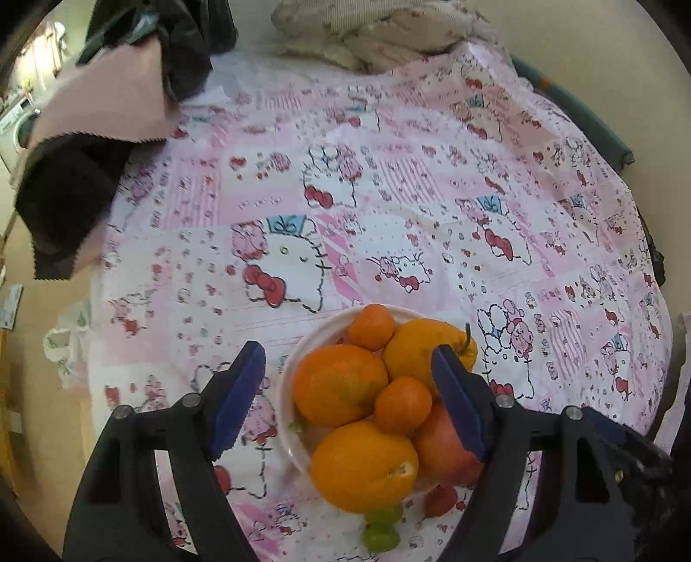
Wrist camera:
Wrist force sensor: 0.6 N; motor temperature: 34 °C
> What distance separates the white bowl at pixel <285, 391> from the camera in mm? Tell me briefly.
I'd estimate 216mm.
> Which sits in front relative to the camera, the spot at pixel <445, 445> or the surface at <484, 235>? Tell me briefly.
The nearer one is the spot at pixel <445, 445>.
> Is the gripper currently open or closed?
The gripper is open.
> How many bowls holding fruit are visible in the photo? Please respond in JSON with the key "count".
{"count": 1}
> Give the depth of the small mandarin at pixel <371, 326> relative to the camera. I need it in mm. Tell me briefly.
Maybe 230mm.
> Range to the surface at <443, 291> in mm? Tell me briefly.
That's 311mm.
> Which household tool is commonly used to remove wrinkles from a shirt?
A clothes iron
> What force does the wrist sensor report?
0.6 N
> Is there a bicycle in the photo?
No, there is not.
